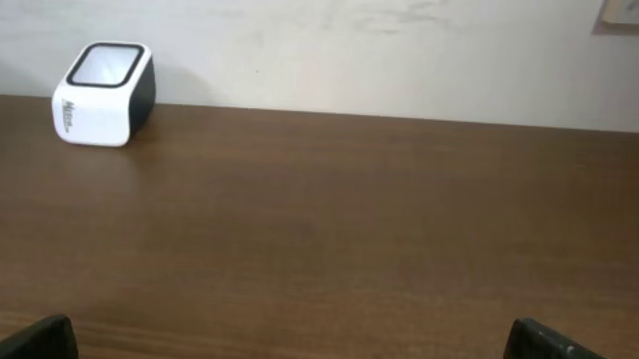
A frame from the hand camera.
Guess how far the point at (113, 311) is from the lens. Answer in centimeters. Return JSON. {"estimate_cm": 29.7}
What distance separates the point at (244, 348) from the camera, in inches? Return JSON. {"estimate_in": 11.1}
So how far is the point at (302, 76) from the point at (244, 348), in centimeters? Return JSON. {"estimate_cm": 40.1}
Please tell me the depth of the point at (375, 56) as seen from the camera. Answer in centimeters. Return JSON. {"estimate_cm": 58.2}
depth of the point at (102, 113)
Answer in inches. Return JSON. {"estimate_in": 18.6}
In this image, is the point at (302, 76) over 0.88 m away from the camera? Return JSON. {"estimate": false}
